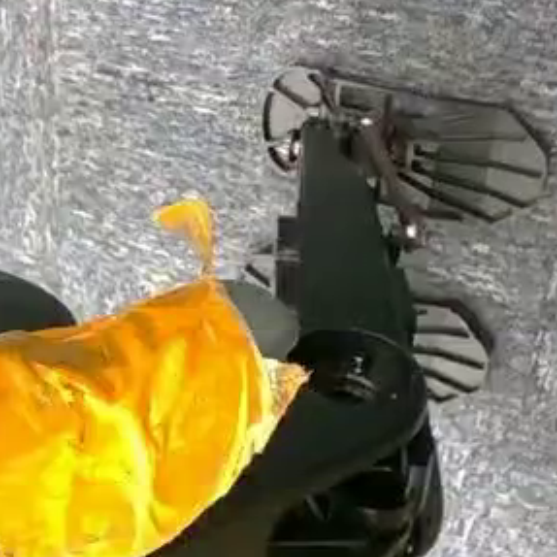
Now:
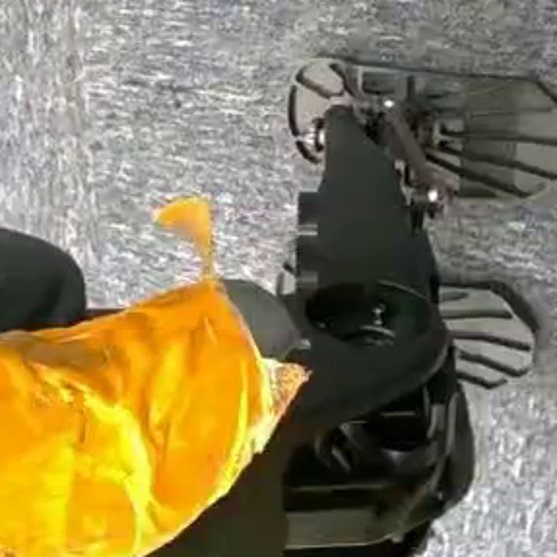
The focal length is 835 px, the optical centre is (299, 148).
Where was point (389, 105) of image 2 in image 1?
[365, 123]
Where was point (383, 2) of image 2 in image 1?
[366, 17]
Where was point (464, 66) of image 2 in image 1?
[443, 89]
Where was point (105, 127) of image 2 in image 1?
[74, 113]
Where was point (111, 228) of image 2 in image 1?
[73, 214]
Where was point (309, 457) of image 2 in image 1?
[292, 516]
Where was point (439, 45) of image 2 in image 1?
[419, 65]
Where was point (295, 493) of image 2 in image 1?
[278, 548]
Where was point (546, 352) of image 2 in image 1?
[498, 370]
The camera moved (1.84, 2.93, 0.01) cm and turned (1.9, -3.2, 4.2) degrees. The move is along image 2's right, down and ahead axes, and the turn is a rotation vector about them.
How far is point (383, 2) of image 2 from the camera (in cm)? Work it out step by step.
Match in image 1: (366, 17)
Lens distortion: small
Corrected for the turn = (366, 17) rotated by (-1.9, 3.2, -4.2) degrees = (404, 38)
Parallax in y = 38 - 2 = 36 px
Pixels from centre = 38 - 148 = -110 px
Depth = (focal length * move down - pixels from centre * move ahead) / parallax = (835 * 2.93 - (-110) * 0.01) / 36 = (2446.55 - (-1.1)) / 36 = 2447.65 / 36 = 68.0 cm
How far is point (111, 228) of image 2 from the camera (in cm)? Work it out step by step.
Match in image 1: (73, 214)
Lens distortion: small
Corrected for the turn = (73, 214) rotated by (-1.9, 3.2, -4.2) degrees = (128, 255)
Parallax in y = 255 - 228 = 27 px
Pixels from centre = 255 - 148 = 107 px
Depth = (focal length * move down - pixels from centre * move ahead) / parallax = (835 * 2.93 - 107 * 0.01) / 27 = (2446.55 - 1.07) / 27 = 2445.48 / 27 = 90.6 cm
